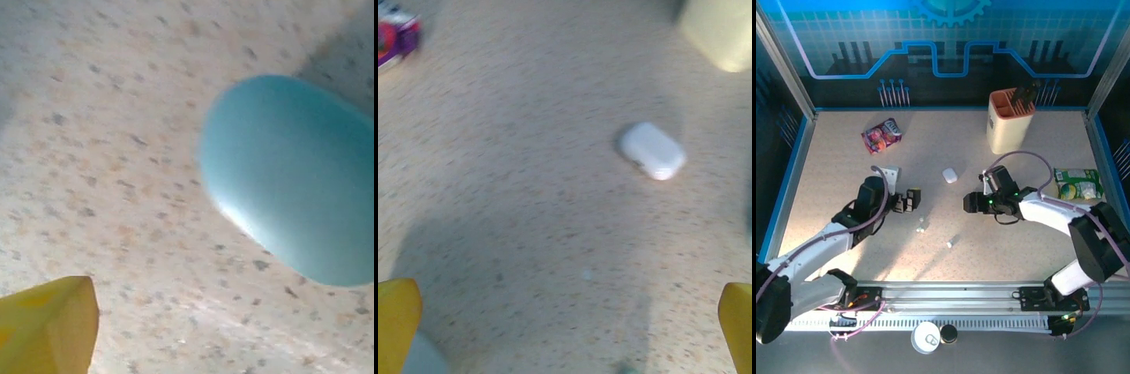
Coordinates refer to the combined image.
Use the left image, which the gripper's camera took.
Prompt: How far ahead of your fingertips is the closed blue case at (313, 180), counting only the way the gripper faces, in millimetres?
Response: 21 mm

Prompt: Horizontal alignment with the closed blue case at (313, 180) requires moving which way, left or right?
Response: right

